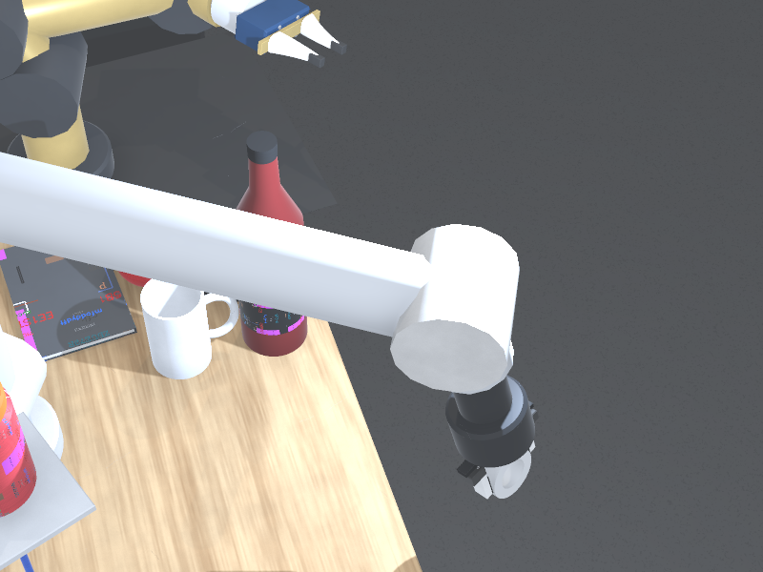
distance from camera to the book located at (64, 302) (centimetres)	148
distance between the mug located at (184, 335) and the spot at pixel (6, 317) (centimetres)	25
sensor-to-spot at pixel (487, 527) distance (centimetres)	227
the mug located at (184, 335) camera distance (centimetres)	136
depth of the spot at pixel (84, 223) (centimetres)	100
